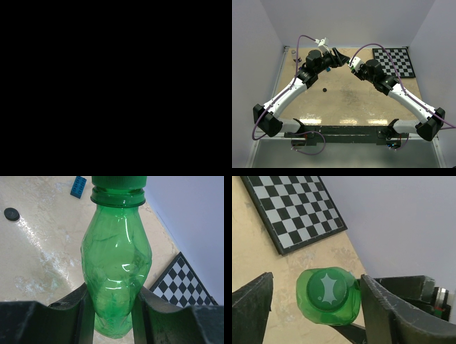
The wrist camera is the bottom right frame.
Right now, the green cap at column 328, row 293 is 1.3 centimetres from the gripper tips.
